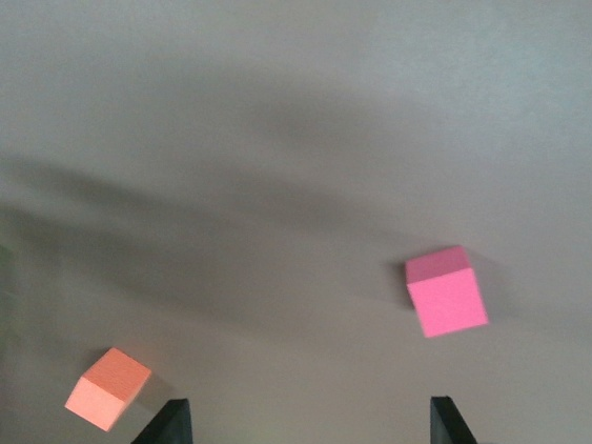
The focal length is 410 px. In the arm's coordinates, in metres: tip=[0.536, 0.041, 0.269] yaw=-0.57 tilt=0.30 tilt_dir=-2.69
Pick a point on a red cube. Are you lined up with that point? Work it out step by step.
Red cube: pixel (445, 293)
Where the gripper would land: (367, 215)
Offset right in the picture ≈ 0.076 m
Offset up in the picture ≈ -0.054 m
Picture right, in the arm's axes = (cos(yaw), sin(yaw)) = (cos(-0.57), sin(-0.57)) = (0.842, -0.540)
Picture up, in the arm's axes = (-sin(yaw), cos(yaw)) = (0.540, 0.842)
Move = offset right × picture right + offset up × picture up = 0.076 × (0.842, -0.540) + (-0.054) × (0.540, 0.842) = (0.035, -0.087) m
Target = tip + move = (0.536, 0.041) + (0.035, -0.087) = (0.571, -0.046) m
Length of the move = √(0.035² + (-0.087)²) = 0.094 m
Lined up (within 0.02 m)? 0.094 ≥ 0.02, so no
